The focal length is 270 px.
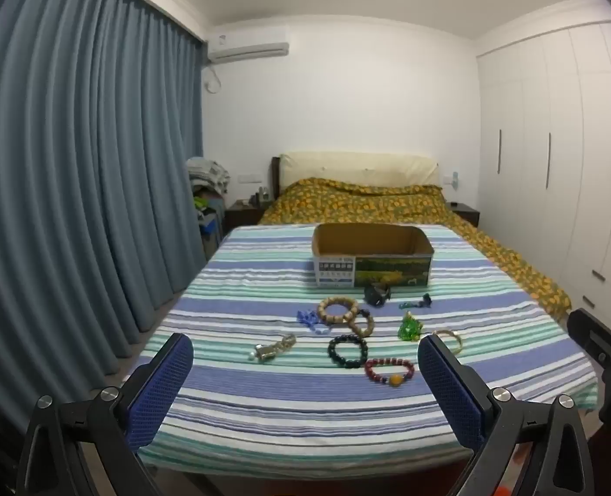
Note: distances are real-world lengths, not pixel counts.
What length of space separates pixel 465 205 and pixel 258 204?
2.348 m

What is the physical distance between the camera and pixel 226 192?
2.805m

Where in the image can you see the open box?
[372,254]

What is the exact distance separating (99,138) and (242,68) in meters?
1.850

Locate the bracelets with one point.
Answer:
(349, 350)

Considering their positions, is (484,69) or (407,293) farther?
(484,69)

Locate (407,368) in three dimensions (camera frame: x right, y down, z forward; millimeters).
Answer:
(161, 187, 371)

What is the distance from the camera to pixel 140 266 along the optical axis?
1.518 m

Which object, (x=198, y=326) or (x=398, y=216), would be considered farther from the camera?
(x=398, y=216)

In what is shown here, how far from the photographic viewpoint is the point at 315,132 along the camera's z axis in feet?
8.370

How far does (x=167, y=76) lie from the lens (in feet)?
5.284

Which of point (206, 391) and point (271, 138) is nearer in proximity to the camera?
point (206, 391)

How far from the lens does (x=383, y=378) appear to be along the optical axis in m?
0.351

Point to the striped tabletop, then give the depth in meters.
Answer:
(263, 407), 0.315 meters

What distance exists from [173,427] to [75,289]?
1.160 metres

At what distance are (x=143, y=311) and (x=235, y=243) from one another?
109.5 centimetres

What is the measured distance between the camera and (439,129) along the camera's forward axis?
248.2cm

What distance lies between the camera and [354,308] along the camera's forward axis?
0.500 meters

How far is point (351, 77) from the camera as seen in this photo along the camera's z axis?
2329 millimetres

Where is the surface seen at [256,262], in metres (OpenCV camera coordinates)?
(-0.138, 0.040, 0.755)
